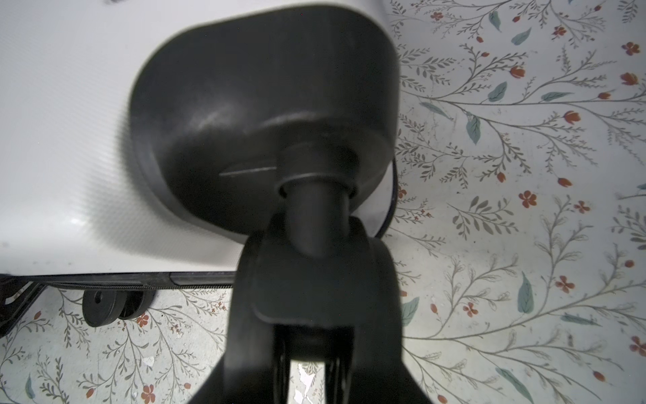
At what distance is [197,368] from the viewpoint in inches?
9.91

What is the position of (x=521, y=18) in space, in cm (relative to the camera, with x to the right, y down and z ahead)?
(27.2, -21.6, 29.3)

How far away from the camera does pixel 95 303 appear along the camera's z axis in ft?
0.807

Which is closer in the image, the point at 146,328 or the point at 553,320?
the point at 553,320

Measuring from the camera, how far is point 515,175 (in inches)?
9.65

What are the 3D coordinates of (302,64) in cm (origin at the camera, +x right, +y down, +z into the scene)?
(-0.2, -3.0, 5.5)

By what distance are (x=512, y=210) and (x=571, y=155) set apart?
0.281 ft

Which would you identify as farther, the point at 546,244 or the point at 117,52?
the point at 546,244

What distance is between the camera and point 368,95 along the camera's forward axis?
57 mm

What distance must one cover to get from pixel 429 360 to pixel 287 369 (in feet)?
0.708

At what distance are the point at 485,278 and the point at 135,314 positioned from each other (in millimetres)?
384

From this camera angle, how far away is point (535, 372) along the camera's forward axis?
0.658 ft

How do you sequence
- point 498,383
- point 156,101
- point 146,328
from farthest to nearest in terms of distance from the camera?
point 146,328, point 498,383, point 156,101

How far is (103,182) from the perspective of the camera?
7.0 cm

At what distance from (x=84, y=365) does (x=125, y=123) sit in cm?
37.0

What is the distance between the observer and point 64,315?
29.8 cm

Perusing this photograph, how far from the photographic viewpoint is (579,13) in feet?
0.921

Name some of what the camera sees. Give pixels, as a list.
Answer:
- blurred wheel fork [315, 290]
